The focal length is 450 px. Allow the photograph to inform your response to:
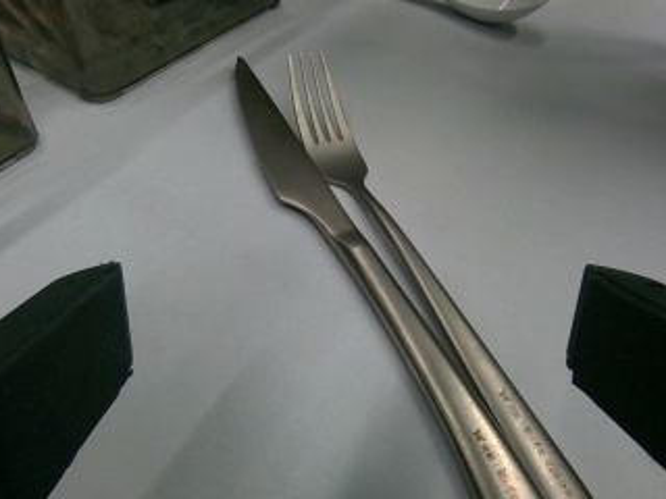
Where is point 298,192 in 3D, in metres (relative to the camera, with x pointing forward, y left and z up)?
(0.174, 0.013, 0.022)

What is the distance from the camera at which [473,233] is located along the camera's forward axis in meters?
0.182

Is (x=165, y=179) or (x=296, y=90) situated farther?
(x=296, y=90)

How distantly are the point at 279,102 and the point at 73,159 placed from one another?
0.096 m

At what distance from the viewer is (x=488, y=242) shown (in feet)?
0.591

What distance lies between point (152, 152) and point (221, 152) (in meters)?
0.028

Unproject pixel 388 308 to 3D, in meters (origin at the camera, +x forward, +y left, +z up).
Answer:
(0.146, -0.017, -0.019)

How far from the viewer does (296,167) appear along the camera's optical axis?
0.596 feet

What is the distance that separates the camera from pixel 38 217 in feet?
0.500

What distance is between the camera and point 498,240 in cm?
18.2

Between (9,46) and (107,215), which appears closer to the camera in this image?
(107,215)

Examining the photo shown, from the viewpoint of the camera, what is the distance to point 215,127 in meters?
0.198

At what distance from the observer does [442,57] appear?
271 mm

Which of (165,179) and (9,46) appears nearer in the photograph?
(165,179)

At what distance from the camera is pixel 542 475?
0.123 m

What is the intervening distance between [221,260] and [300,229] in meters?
0.032

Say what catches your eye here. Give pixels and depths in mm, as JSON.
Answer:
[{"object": "desk", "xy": [542, 156], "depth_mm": 222}, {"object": "knife", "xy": [304, 188], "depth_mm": 176}]

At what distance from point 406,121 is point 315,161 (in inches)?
2.43
